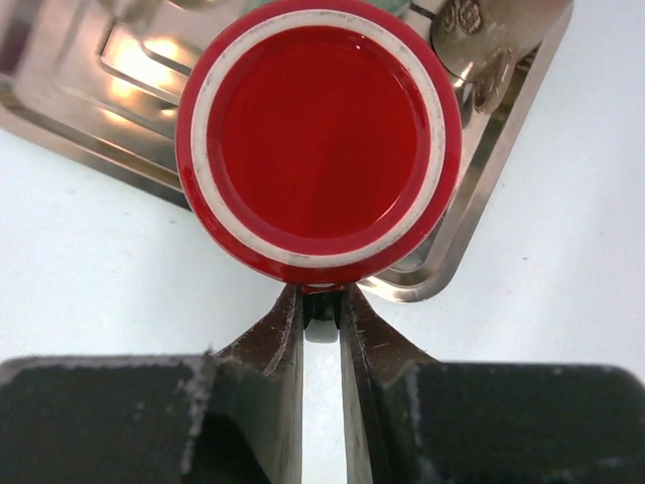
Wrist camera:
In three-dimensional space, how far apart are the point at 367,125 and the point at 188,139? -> 49 millimetres.
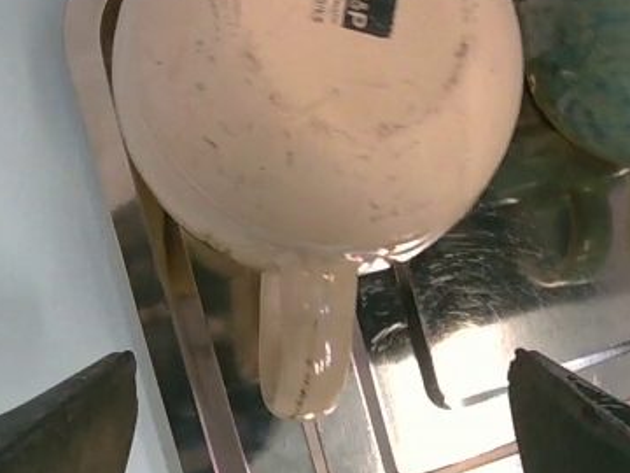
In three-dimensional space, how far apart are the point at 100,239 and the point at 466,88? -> 123 millimetres.
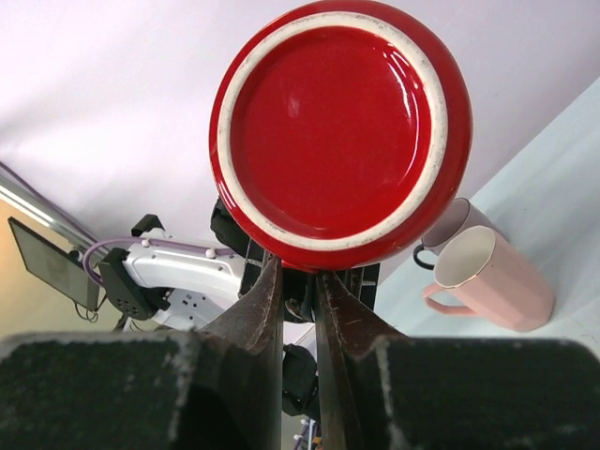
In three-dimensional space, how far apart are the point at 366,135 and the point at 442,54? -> 30 millimetres.
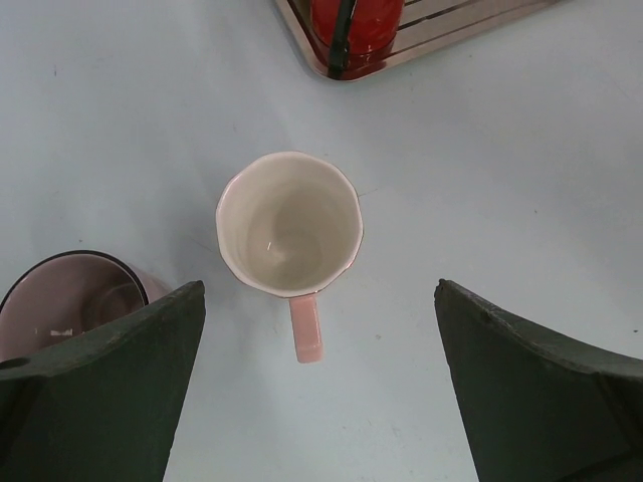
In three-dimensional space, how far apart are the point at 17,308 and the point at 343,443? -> 236 millimetres.
